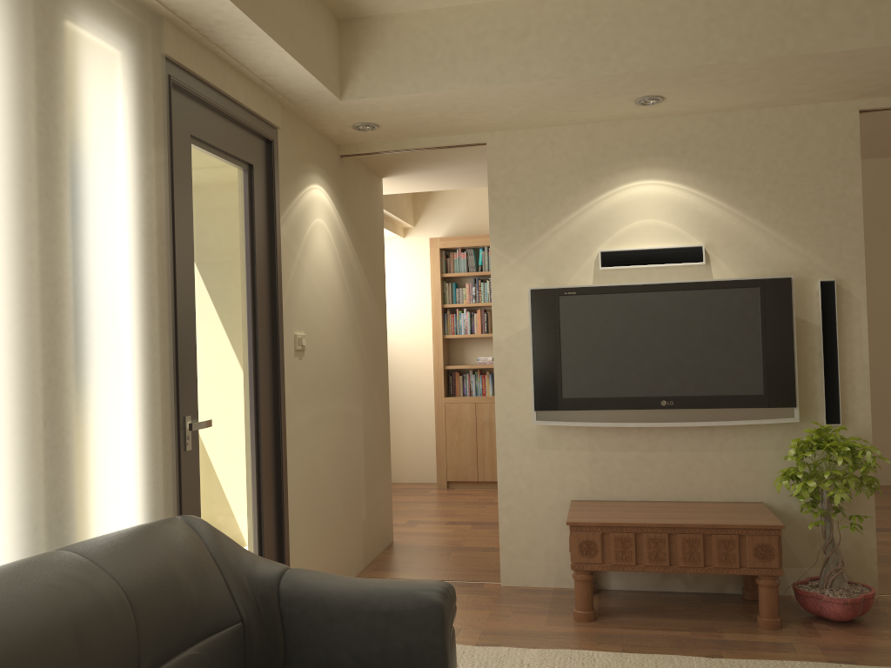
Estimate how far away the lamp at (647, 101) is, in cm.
393.7
